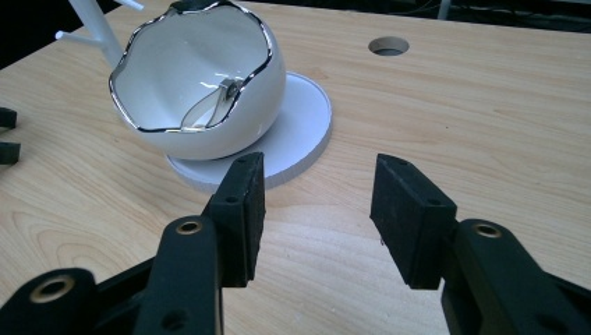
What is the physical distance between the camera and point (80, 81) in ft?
1.38

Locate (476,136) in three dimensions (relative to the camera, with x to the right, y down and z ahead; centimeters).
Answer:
(16.2, -2.9, 26.7)

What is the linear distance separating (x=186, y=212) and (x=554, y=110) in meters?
0.34

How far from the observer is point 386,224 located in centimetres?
9.6

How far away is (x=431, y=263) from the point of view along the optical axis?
8.0 centimetres

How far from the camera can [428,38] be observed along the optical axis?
0.38 m

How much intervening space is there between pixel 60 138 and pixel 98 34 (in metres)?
0.13

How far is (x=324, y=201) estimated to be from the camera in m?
0.24

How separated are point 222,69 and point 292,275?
0.658 feet

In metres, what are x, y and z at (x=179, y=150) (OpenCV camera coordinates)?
(-0.085, -0.014, 0.224)

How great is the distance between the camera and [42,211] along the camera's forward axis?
0.888ft

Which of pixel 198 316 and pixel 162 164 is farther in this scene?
pixel 162 164

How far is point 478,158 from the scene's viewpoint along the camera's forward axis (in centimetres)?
25.1

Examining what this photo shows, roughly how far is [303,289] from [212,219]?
0.14 m

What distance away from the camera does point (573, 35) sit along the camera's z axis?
0.35 metres

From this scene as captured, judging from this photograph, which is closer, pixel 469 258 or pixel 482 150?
pixel 469 258

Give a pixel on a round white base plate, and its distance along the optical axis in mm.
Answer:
(300, 131), 278 mm
